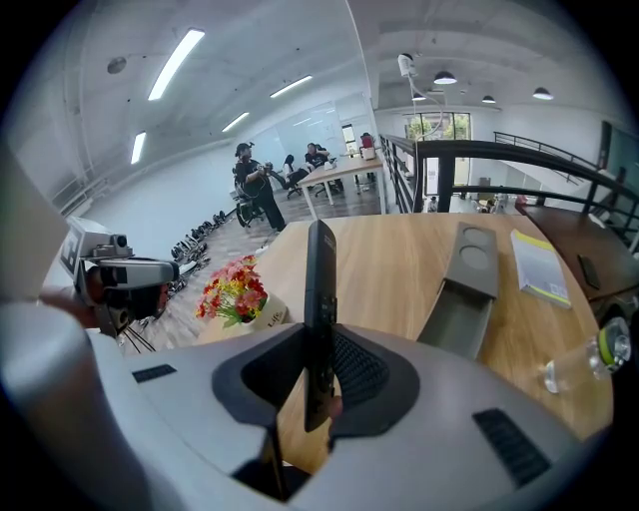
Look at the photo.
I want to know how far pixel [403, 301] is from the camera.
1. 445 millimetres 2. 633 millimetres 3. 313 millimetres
3. 313 millimetres
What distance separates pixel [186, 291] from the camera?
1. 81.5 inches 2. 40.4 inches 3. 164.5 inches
1. 81.5 inches
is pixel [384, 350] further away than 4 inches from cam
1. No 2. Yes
1. No
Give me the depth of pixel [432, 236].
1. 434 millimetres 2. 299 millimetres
1. 434 millimetres
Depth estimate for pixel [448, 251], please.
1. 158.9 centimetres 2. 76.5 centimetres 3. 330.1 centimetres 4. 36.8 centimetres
4. 36.8 centimetres
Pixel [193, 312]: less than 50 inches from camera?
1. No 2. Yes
1. No
